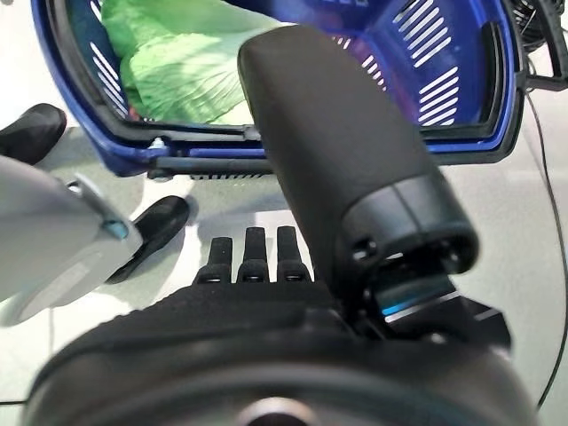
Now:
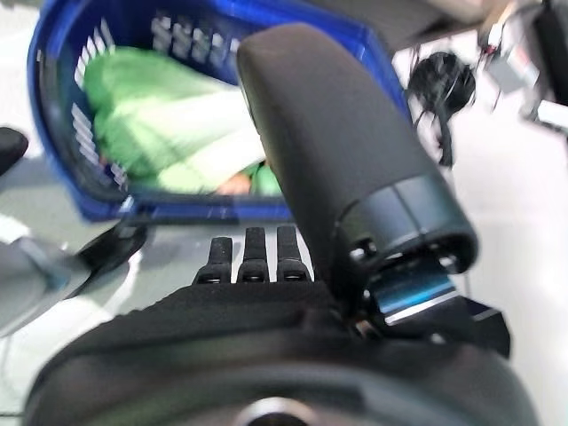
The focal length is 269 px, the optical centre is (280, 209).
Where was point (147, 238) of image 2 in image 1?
[194, 215]
